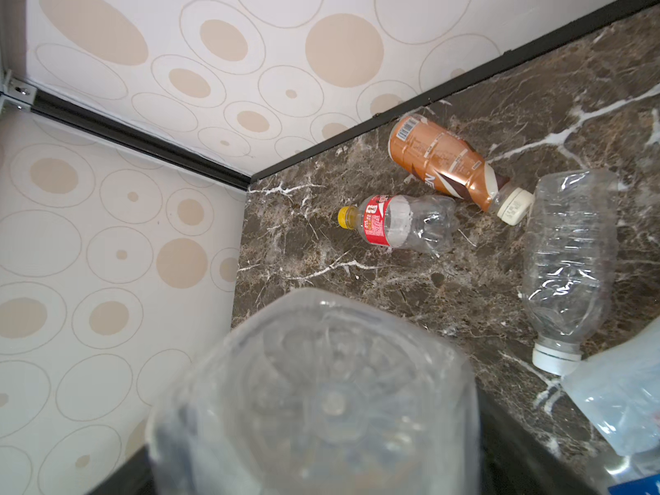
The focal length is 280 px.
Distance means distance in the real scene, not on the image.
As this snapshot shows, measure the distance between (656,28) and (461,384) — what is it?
13.87 inches

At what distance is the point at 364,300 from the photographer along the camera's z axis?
15.51 inches

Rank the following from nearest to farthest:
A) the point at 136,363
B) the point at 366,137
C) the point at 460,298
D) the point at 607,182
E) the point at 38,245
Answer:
the point at 607,182
the point at 460,298
the point at 366,137
the point at 38,245
the point at 136,363

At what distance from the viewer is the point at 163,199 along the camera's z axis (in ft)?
2.04

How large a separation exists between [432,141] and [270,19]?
238mm

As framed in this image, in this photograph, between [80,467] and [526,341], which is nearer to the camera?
[526,341]

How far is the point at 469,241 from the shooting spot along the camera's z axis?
307 millimetres

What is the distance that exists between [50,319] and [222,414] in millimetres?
588

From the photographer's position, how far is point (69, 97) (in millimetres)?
492

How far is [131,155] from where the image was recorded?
0.59 meters

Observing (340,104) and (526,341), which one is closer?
(526,341)

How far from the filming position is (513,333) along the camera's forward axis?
0.865ft

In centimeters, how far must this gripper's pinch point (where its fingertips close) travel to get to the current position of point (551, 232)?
22.9

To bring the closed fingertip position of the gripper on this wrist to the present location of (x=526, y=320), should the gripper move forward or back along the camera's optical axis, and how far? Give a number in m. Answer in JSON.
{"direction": "forward", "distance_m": 0.164}

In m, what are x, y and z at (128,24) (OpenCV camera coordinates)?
(-0.252, -0.261, 0.356)

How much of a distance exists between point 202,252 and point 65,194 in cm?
25.1

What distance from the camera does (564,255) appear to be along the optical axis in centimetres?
21.3

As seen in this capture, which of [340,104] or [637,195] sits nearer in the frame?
[637,195]

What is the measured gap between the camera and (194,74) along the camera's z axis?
426 mm

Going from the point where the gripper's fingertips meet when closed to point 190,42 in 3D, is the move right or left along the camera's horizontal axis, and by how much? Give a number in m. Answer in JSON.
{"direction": "left", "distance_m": 0.187}

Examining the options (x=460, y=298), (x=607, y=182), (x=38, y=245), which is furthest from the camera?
(x=38, y=245)

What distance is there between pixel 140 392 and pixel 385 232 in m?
0.57

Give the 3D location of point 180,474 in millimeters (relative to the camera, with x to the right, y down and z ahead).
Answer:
(-38, 55, 74)

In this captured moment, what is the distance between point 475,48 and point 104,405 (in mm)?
796

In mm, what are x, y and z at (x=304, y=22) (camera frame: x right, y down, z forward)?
(-30, -254, 333)

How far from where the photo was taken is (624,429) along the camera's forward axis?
0.545ft

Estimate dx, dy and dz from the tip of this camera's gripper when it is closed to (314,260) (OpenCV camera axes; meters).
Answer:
(-0.029, -0.028, 0.386)
